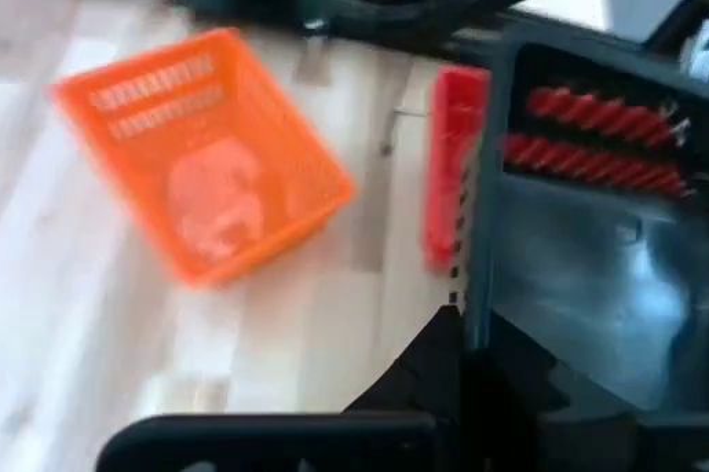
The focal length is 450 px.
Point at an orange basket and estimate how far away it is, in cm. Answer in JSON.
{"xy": [203, 154], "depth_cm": 32.2}
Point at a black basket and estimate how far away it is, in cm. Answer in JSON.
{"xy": [622, 292], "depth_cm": 16.2}
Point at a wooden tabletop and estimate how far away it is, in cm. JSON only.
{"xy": [58, 354], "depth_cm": 25.6}
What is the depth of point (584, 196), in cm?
16.4
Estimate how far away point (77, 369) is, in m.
0.256
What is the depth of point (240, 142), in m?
0.333
